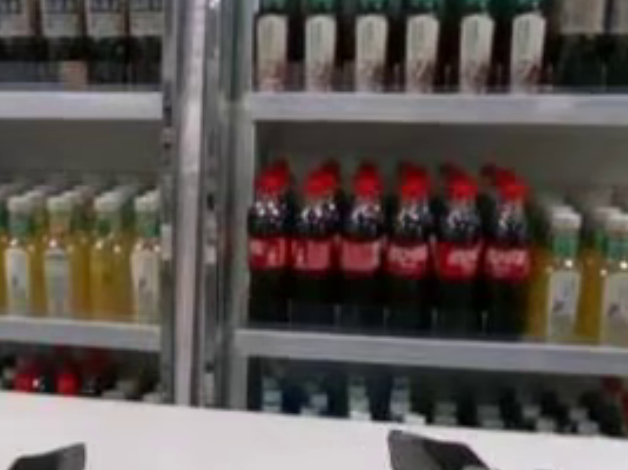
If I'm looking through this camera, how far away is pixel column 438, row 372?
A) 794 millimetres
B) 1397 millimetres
B
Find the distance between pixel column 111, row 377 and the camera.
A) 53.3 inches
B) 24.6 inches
A
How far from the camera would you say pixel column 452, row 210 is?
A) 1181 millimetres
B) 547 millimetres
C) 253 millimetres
A
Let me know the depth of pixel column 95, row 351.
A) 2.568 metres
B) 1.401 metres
B
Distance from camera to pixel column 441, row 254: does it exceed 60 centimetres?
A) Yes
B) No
A
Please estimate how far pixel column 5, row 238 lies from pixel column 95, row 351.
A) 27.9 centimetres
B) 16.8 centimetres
A
